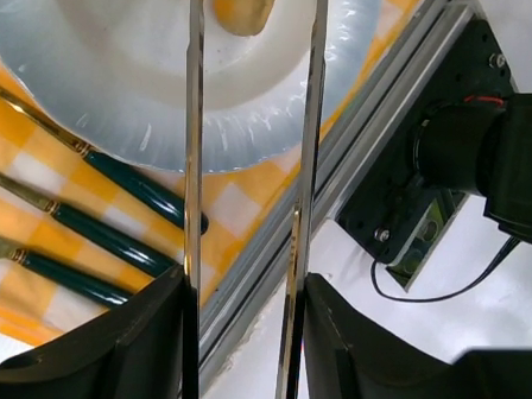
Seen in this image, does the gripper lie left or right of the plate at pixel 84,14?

right

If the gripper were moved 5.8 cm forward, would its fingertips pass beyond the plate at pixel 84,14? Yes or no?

no

